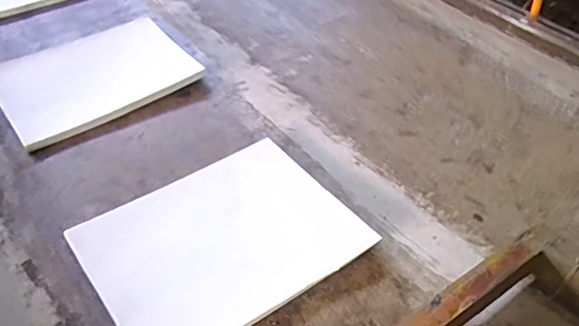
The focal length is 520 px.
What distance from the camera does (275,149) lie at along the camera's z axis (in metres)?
0.690

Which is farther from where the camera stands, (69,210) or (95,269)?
(69,210)

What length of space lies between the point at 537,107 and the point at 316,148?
32.1 cm

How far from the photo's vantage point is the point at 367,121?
727mm

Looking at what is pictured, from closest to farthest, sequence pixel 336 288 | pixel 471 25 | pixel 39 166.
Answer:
pixel 336 288
pixel 39 166
pixel 471 25

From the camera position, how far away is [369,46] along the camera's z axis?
0.869m

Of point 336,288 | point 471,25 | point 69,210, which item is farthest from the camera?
point 471,25

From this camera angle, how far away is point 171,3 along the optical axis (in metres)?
0.998

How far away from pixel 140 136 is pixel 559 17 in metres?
1.498

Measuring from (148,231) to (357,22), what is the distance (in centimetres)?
54.4

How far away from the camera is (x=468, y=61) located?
0.822 meters

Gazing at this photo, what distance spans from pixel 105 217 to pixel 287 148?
24.3 centimetres

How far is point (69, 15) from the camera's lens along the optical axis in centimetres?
98.0

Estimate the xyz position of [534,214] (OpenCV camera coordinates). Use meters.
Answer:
(0.284, 0.060, 0.593)

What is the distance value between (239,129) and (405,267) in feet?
1.001

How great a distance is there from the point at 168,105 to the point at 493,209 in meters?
0.468

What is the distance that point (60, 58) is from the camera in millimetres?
866

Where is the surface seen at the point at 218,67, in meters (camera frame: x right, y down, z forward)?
(-0.110, -0.151, 0.838)

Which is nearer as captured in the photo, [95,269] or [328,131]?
[95,269]

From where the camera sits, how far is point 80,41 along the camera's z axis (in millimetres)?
896

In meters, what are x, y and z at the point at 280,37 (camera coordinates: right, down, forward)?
(-0.013, -0.212, 0.900)

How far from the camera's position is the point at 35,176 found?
683 millimetres
